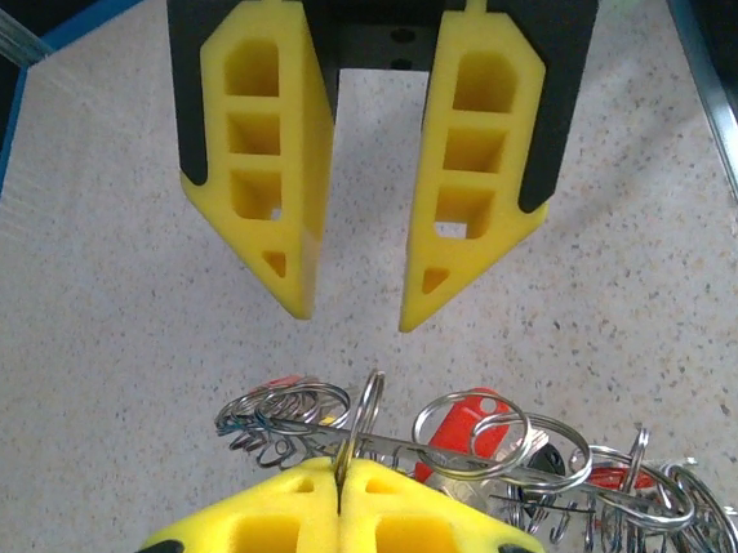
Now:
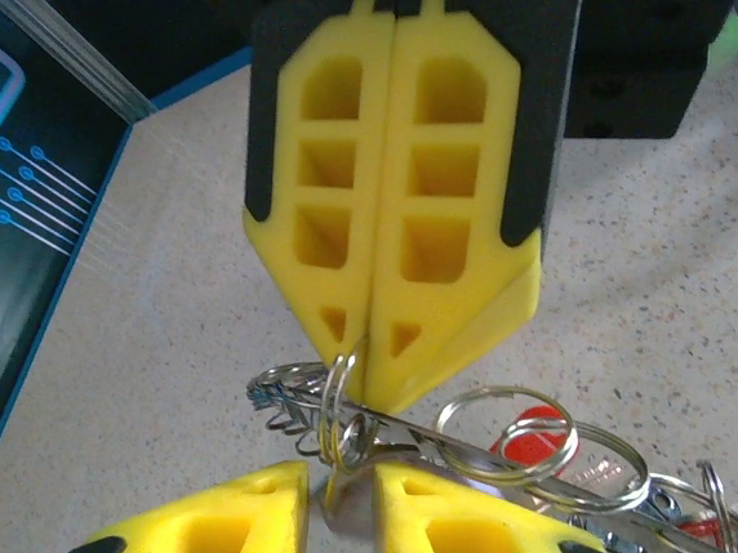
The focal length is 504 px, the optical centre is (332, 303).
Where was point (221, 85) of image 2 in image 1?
[125, 20]
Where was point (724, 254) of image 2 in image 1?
[641, 191]
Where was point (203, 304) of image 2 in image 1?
[149, 270]
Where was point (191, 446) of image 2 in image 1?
[164, 413]
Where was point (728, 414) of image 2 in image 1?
[646, 335]
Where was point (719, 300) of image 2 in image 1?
[638, 235]
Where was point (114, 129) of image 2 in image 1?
[6, 77]
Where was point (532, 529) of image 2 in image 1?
on the gripper
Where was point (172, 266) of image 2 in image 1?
[107, 231]
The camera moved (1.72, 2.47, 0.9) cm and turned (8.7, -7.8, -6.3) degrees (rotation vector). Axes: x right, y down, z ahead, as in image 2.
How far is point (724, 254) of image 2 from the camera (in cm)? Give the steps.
In image 1: (641, 191)
Lens distortion: small
With the camera's turn undone = (641, 191) rotated by (-8.7, 7.8, 6.3) degrees = (745, 303)
Parallax in y = 303 − 254 = 49 px
Pixels from centre = 303 − 303 = 0 px
Depth = (focal length × move down − pixels from centre × move ahead) ÷ parallax = (504 × 2.47 − 0 × 0.9) ÷ 49 = (1244.88 − 0) ÷ 49 = 1244.88 ÷ 49 = 25.4 cm
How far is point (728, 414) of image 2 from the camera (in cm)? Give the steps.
In image 1: (646, 335)
Lens distortion: small
With the camera's turn undone = (646, 335) rotated by (-8.7, 7.8, 6.3) degrees = (751, 464)
Parallax in y = 464 − 414 = 50 px
Pixels from centre = 464 − 303 = 161 px
Depth = (focal length × move down − pixels from centre × move ahead) ÷ parallax = (504 × 2.47 − 161 × 0.9) ÷ 50 = (1244.88 − 144.9) ÷ 50 = 1099.98 ÷ 50 = 22.0 cm
